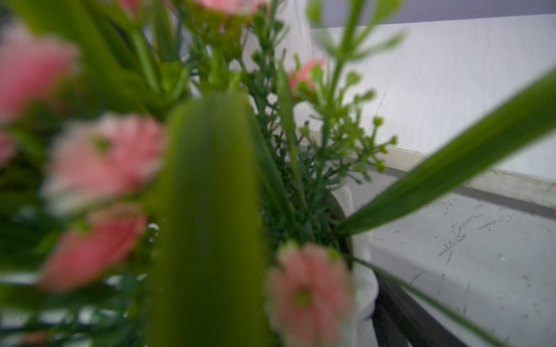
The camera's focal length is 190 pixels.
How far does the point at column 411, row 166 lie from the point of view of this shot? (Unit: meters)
approx. 0.116 meters
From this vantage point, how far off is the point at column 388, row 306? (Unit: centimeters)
approx. 7.4 centimeters
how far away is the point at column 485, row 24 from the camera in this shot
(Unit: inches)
approx. 7.3 inches
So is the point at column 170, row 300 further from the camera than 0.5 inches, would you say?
yep
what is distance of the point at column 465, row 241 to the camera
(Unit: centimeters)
approx. 13.3 centimeters
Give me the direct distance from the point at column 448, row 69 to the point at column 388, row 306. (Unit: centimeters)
approx. 17.2 centimeters
